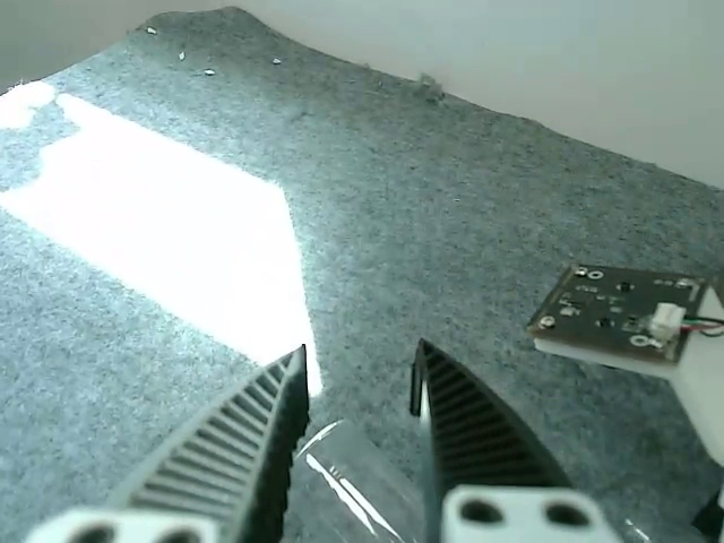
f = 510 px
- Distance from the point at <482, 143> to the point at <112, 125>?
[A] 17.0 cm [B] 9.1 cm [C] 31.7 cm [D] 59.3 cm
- C
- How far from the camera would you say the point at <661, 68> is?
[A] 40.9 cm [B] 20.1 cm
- A
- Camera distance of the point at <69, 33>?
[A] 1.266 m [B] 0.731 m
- B
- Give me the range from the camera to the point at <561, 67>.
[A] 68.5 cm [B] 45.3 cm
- B
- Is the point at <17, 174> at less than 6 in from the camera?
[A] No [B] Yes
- A
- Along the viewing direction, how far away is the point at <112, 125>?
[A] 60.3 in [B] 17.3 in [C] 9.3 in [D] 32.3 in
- B
